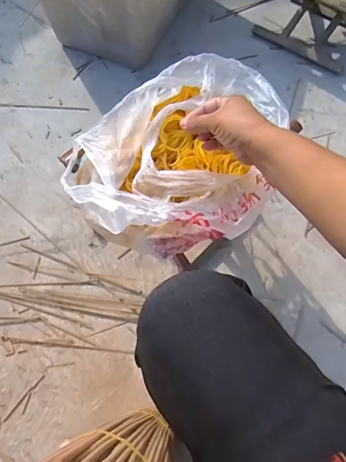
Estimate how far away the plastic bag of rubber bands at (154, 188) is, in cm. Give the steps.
Endpoints: (101, 235), (274, 89)
Physical size ≈ 33.1 cm
Apparent size = √((274 − 101)² + (235 − 89)²) = 226 px
Focal length ≈ 380 px
Distance from the camera = focal length × physical size ÷ apparent size = 380 × 33.1 ÷ 226 = 55.7 cm
